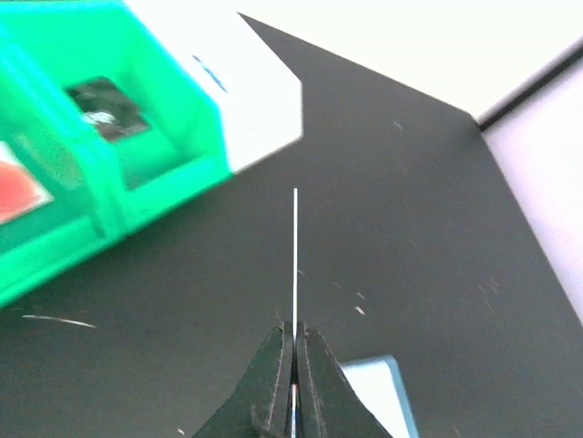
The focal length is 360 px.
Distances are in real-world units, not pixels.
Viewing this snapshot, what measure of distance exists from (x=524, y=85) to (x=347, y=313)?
0.749 meters

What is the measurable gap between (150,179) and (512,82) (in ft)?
2.713

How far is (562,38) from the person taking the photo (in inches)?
27.94

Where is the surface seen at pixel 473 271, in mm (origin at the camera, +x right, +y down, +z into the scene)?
(267, 73, 526)

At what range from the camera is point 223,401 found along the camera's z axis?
0.902 ft

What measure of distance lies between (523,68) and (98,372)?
0.929 meters

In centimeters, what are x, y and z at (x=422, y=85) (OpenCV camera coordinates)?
(28.3, -29.7, 77.4)

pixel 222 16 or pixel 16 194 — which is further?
pixel 222 16

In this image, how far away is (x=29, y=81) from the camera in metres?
0.237

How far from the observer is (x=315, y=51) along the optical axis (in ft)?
2.029

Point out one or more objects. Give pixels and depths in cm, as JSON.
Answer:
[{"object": "card", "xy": [293, 247], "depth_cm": 38.1}, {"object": "green bin", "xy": [165, 187], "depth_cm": 28.9}]

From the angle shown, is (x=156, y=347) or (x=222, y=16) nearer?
(x=156, y=347)

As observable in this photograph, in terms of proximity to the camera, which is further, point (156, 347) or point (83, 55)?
point (83, 55)

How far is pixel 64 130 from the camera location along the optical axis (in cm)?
23.2

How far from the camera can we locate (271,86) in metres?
0.413

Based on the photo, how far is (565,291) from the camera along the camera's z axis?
70.3cm

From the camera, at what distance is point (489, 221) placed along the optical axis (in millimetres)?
626

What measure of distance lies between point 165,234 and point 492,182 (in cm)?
65.2
